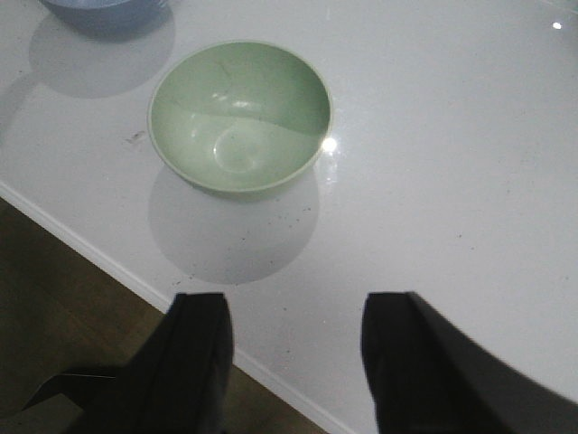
pixel of the green bowl - (239, 113)
